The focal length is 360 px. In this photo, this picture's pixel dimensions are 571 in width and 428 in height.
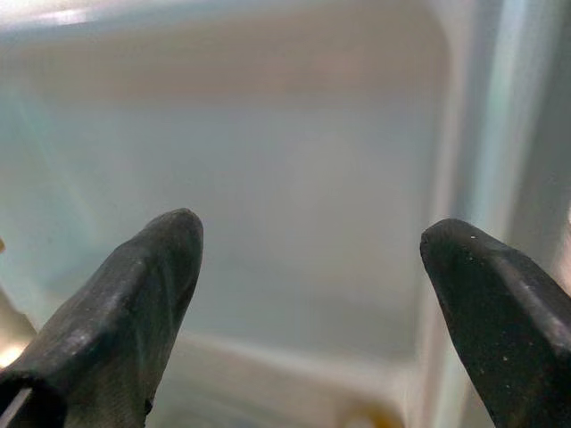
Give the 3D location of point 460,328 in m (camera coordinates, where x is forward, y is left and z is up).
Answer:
(0.082, -0.041, -0.028)

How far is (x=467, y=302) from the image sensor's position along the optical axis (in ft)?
0.260

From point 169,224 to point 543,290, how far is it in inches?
3.13

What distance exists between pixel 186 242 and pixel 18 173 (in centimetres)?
31.8

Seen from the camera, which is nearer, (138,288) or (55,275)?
(138,288)

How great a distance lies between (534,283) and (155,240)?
0.246ft

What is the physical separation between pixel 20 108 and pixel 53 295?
17.9cm

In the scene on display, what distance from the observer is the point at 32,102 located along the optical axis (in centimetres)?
29.9

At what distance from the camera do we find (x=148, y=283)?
6.7 centimetres

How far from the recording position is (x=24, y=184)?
1.073ft

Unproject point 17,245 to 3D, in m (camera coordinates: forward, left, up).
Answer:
(0.329, 0.246, -0.033)

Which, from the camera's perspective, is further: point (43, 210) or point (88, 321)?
point (43, 210)

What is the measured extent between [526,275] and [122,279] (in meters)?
0.074

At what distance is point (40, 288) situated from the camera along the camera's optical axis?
34.7cm

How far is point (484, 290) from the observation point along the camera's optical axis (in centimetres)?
7.2

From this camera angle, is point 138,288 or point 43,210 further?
point 43,210

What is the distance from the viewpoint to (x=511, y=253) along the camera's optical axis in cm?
7.3

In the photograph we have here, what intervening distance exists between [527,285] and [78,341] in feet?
0.248

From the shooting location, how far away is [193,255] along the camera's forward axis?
0.096 meters

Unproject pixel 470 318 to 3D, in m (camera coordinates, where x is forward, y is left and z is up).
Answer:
(0.078, -0.041, -0.024)

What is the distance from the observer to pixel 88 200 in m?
0.346
